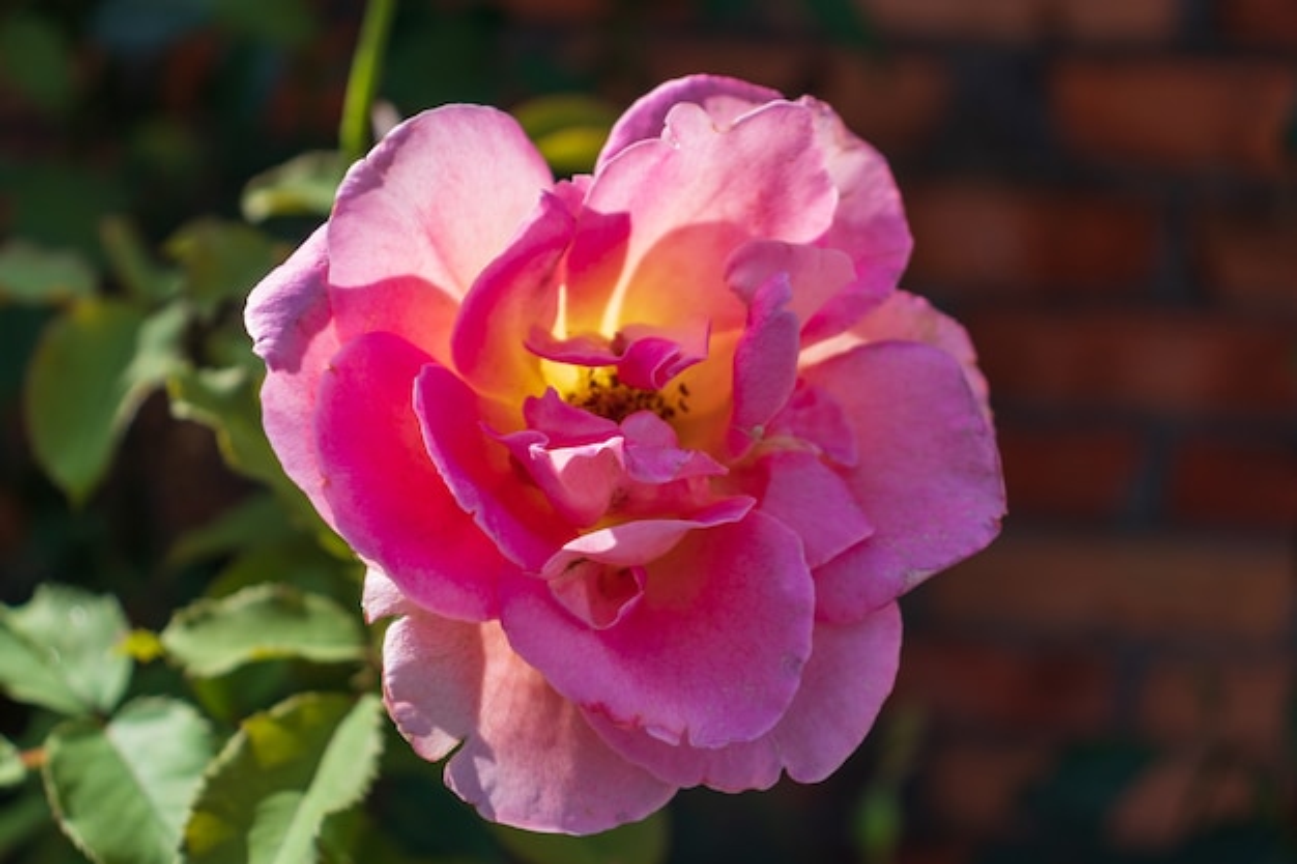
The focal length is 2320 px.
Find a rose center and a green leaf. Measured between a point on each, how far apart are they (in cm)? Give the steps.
Rose center: pixel (624, 396), depth ≈ 35.9 cm
Green leaf: pixel (262, 630), depth ≈ 37.3 cm
Gap in the image plane ≈ 6.9 cm
Depth gap = 37.3 − 35.9 = 1.4 cm
Distance = √(gap in the image plane² + depth gap²) = √(6.9² + 1.4²) = 7.0 cm
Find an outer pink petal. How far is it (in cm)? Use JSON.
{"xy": [806, 720], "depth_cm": 32.1}
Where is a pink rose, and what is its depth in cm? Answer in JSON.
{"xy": [626, 444], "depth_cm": 32.1}
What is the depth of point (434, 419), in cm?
31.8
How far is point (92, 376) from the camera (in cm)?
43.7
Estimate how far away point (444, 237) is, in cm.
32.7
